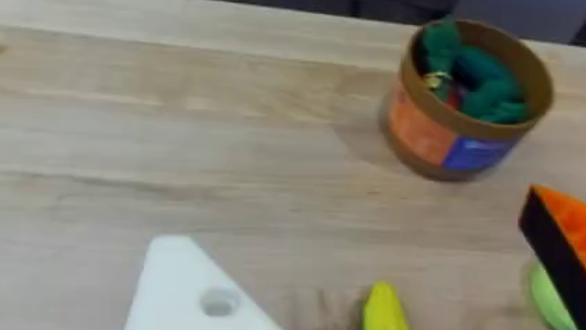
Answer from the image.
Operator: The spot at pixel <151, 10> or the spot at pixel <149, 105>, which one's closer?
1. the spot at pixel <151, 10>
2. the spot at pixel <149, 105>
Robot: 2
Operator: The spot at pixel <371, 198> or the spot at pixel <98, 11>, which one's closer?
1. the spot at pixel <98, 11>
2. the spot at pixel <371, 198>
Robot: 2
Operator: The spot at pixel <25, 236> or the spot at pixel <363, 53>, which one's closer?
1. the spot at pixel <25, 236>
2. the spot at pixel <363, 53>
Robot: 1
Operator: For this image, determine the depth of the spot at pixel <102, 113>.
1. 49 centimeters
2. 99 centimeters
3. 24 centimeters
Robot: 1
